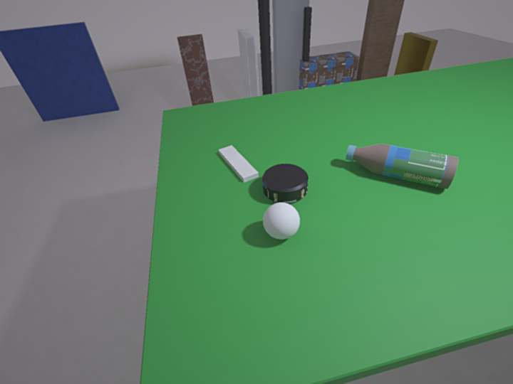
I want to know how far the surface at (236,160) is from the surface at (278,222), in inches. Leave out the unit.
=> 9.4
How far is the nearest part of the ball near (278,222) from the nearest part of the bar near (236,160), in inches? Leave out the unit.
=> 4.9
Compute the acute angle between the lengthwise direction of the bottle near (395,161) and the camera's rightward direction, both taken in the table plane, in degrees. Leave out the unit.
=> 28
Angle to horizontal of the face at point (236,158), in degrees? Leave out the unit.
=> 0
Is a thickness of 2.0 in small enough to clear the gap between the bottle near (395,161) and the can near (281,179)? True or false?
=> true
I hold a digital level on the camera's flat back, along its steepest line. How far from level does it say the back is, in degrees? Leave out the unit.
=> 50
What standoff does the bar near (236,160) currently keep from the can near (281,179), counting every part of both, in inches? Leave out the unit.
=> 1.0
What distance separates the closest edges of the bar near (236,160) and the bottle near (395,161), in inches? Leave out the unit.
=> 7.0
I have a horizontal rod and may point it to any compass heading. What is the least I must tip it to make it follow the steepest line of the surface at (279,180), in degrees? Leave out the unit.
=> 0
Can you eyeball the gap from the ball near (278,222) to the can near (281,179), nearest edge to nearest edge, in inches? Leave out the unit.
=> 1.5
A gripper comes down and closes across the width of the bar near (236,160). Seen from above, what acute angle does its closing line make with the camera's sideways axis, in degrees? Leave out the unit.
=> 25
